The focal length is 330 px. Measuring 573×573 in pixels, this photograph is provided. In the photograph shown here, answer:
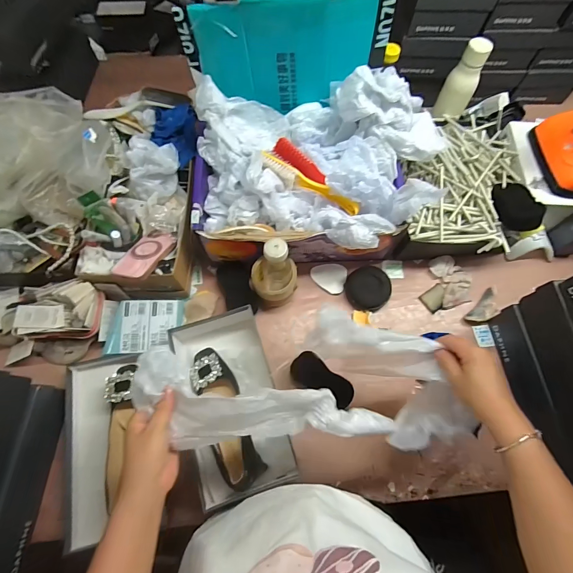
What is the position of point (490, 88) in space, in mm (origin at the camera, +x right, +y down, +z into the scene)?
(537, -520, 865)

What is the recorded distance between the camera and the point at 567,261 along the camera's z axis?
0.738 m

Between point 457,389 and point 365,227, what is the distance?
0.938 ft

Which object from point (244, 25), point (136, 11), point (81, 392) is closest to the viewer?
point (244, 25)

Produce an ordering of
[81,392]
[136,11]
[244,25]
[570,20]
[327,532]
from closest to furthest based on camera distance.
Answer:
[327,532]
[244,25]
[81,392]
[570,20]
[136,11]

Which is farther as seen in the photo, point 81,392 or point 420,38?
point 420,38

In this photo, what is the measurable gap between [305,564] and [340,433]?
17.2 cm

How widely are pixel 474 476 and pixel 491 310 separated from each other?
0.311 m

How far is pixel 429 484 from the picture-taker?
0.574 metres

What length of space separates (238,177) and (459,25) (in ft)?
1.911

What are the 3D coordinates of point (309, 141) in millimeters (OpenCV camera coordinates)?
(44, -283, 645)

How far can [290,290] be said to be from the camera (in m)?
0.661

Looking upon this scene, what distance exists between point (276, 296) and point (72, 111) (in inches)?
20.84

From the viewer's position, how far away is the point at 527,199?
0.631 meters

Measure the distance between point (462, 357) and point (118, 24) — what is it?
2.508m

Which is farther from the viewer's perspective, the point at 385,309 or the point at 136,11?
the point at 136,11

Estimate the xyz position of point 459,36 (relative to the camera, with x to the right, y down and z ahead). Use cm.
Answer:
(37.5, -54.4, 71.6)

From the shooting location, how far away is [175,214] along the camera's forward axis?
27.96 inches

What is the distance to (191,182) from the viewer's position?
0.674m

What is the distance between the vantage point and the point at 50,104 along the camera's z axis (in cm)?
63.3

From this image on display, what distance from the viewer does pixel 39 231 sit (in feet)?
2.110

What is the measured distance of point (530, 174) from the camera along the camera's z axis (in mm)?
686

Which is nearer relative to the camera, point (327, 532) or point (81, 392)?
point (327, 532)
